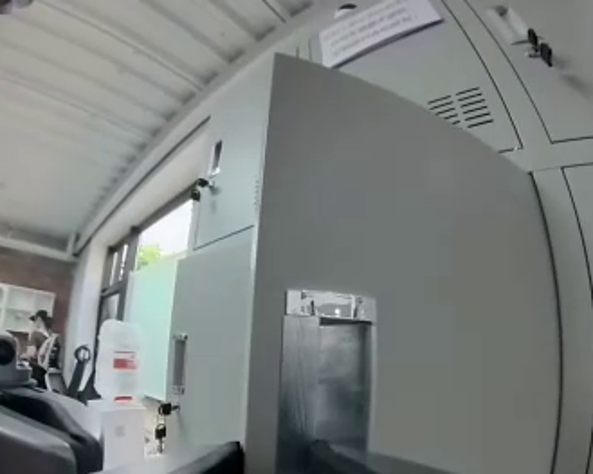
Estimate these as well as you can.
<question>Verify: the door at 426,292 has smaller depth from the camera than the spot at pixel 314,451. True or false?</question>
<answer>False.</answer>
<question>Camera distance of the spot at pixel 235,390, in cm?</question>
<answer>About 33.8 cm.</answer>
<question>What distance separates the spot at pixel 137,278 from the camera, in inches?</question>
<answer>Depth: 100.7 in.</answer>
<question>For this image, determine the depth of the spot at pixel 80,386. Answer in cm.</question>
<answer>178.2 cm or so.</answer>
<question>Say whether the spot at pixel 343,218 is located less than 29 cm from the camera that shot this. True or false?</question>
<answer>True.</answer>
